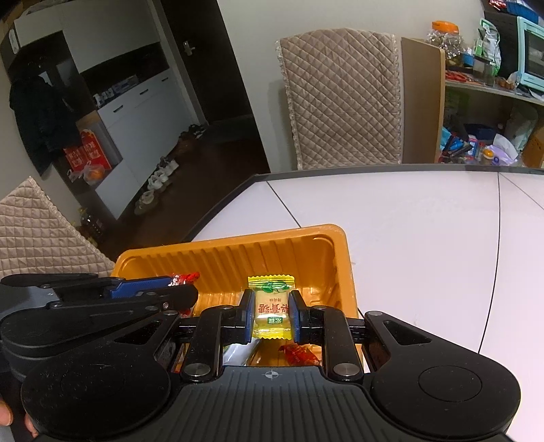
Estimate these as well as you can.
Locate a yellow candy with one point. (272, 308)
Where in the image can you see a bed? bed not visible
